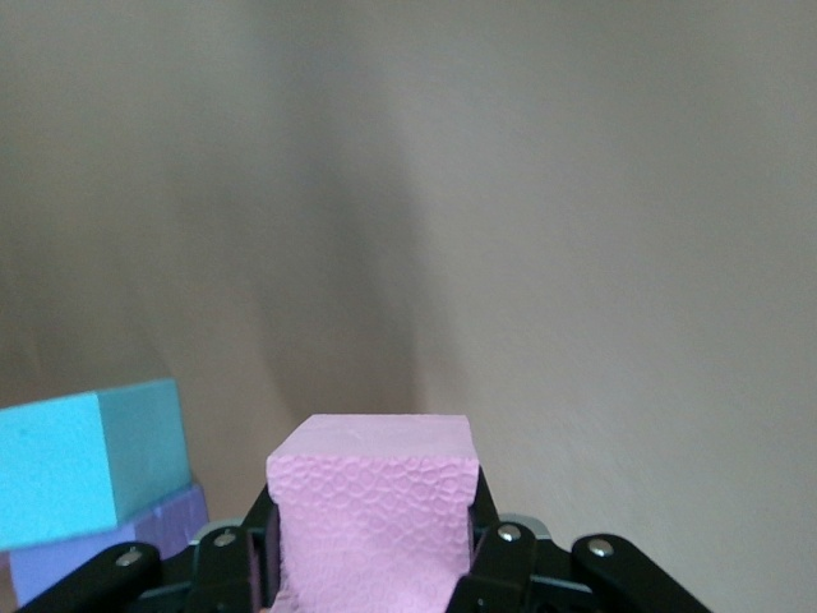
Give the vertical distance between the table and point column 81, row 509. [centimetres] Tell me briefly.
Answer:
Point column 81, row 509 is 6.2 cm above the table.
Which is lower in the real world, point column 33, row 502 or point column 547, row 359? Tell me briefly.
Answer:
Of point column 33, row 502 and point column 547, row 359, point column 547, row 359 is lower.
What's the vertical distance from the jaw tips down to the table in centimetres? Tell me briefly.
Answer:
The fingertips are 9.7 cm off the table.
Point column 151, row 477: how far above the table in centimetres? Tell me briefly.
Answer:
Measured up from the table, point column 151, row 477 is at 3.4 cm.
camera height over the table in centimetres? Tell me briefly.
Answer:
The camera is 26.2 cm above the table.
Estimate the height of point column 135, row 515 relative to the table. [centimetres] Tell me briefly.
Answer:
Point column 135, row 515 is 5.0 cm above the table.
